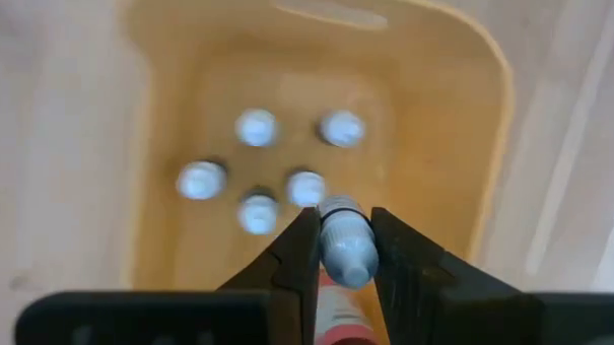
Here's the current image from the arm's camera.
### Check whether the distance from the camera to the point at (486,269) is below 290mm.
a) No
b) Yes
b) Yes

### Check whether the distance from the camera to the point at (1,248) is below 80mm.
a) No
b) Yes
a) No

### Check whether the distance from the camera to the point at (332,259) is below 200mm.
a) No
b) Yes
b) Yes

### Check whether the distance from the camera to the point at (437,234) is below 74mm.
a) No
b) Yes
a) No

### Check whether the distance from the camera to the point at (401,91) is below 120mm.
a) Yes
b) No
b) No

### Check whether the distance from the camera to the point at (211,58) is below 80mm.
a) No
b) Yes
a) No

